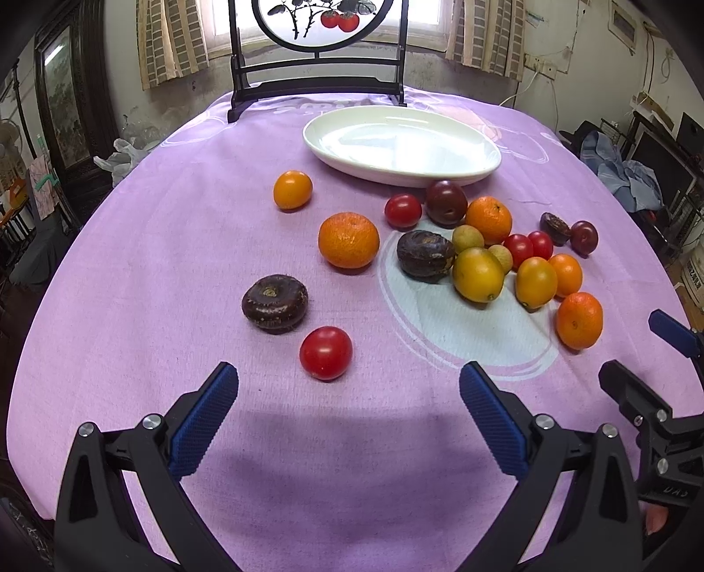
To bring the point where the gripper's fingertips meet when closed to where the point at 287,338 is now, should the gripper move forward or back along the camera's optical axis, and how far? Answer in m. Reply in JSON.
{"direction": "forward", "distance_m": 0.037}

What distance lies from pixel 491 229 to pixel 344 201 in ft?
0.46

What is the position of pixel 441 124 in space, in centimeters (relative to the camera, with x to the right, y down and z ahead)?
(14.8, -26.3, 35.5)

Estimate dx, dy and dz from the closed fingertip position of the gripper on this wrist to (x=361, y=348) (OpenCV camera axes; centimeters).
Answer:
(0.9, 0.1, 3.4)

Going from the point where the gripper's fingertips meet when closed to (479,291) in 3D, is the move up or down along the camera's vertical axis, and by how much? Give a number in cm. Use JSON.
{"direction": "up", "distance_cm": 3.4}

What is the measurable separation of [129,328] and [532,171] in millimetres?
541

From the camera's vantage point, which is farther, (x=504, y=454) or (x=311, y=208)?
(x=311, y=208)

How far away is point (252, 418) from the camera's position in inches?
5.35

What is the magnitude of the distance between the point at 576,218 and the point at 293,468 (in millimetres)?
419

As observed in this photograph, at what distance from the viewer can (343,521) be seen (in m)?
0.10

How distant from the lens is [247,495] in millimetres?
108

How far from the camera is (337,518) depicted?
0.10 metres

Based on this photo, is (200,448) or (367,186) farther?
(367,186)

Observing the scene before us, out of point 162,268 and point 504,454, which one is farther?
point 162,268

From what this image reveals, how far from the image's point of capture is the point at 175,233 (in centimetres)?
22.7

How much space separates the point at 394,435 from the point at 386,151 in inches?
12.41

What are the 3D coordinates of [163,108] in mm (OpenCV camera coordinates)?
(-921, -900, 879)

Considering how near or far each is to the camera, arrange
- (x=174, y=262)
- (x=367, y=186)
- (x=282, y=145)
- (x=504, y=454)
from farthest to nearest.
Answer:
(x=282, y=145) → (x=367, y=186) → (x=174, y=262) → (x=504, y=454)

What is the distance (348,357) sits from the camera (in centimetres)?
14.4

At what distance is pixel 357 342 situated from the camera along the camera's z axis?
16.6cm

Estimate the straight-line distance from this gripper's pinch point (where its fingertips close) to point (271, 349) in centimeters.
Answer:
5.8

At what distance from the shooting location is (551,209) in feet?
0.89

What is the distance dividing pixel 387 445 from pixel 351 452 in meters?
0.02

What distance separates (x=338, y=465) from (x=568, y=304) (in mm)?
191

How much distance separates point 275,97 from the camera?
500 mm

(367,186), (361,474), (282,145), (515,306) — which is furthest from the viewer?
(282,145)

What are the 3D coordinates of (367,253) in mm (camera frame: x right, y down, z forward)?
(13, -25, 185)
